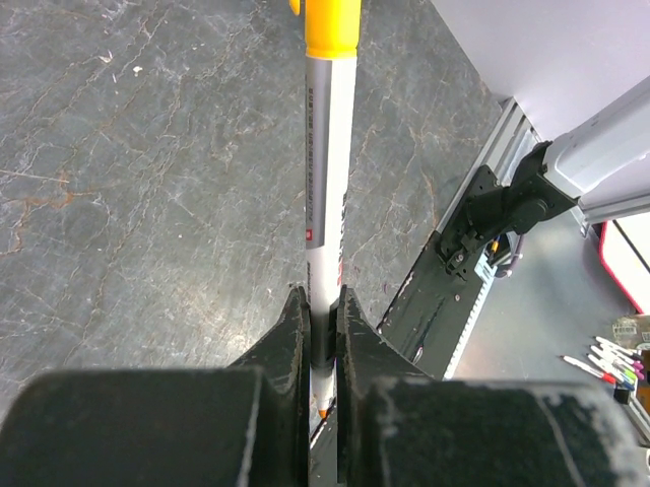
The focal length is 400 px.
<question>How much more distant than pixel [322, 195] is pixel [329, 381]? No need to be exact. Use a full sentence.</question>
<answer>The camera's distance to pixel [329, 381] is greater than its distance to pixel [322, 195] by 3 centimetres.</answer>
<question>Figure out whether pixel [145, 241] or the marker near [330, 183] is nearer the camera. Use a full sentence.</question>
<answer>Comparing how far the marker near [330, 183] and pixel [145, 241] are from the camera, the nearer is the marker near [330, 183].</answer>
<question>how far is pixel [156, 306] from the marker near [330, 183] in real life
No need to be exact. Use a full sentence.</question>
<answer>The straight-line distance between the marker near [330, 183] and pixel [156, 306] is 28 centimetres.</answer>
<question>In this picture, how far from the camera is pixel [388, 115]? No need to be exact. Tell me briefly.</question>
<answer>The camera is separated from pixel [388, 115] by 53 centimetres.</answer>
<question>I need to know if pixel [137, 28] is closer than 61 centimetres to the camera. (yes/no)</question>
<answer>yes</answer>
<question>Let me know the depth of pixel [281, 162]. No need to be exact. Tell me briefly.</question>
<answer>The camera depth at pixel [281, 162] is 42 centimetres.</answer>
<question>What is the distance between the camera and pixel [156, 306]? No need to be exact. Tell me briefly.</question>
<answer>The camera depth at pixel [156, 306] is 32 centimetres.</answer>
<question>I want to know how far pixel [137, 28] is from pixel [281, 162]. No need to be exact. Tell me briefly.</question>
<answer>The estimated distance from pixel [281, 162] to pixel [137, 28] is 18 centimetres.</answer>
